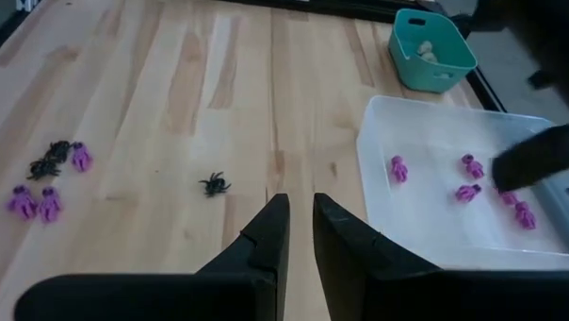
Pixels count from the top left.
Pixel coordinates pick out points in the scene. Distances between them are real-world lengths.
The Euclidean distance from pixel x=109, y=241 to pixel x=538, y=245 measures forty-six centimetres.
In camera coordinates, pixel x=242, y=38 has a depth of fifty centimetres.
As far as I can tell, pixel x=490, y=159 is forty-three centimetres from the camera.
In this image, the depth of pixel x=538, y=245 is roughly thirty-six centimetres.
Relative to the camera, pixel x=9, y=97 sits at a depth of thirty-five centimetres.
